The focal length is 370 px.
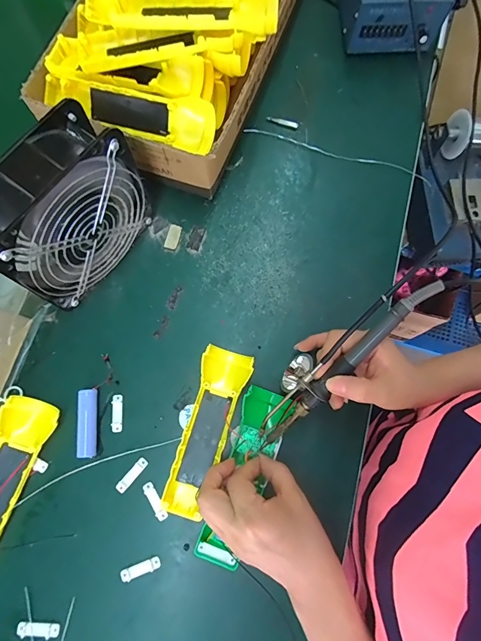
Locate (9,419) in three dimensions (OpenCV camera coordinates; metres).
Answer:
(-0.228, 0.098, 0.361)

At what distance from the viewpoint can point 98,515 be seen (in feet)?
1.166

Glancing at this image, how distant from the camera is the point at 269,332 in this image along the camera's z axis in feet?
1.333

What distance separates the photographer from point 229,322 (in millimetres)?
410

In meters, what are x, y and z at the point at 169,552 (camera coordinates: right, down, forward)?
(-0.069, 0.225, 0.354)

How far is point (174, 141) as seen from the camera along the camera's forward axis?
378 mm

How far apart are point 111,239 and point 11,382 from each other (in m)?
0.186

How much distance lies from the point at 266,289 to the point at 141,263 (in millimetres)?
149

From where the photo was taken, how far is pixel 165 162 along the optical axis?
39.0cm

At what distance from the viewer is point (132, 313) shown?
1.345 feet

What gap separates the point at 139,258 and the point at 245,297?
133 mm

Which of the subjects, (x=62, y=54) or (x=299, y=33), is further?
(x=299, y=33)

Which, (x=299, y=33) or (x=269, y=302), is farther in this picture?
(x=299, y=33)

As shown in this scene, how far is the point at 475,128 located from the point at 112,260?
1.826 ft

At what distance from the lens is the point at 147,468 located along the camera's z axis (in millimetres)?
371

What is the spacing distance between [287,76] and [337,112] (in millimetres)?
85

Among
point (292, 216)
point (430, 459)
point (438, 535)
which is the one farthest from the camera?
point (292, 216)

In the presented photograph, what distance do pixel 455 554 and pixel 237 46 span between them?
464 mm

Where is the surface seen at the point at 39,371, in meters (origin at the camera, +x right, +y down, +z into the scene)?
(-0.216, 0.054, 0.392)

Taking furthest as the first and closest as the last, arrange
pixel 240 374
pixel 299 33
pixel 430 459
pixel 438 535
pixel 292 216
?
pixel 299 33 → pixel 292 216 → pixel 240 374 → pixel 430 459 → pixel 438 535

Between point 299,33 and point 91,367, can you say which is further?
point 299,33

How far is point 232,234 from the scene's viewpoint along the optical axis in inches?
17.17

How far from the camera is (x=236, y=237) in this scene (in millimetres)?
435
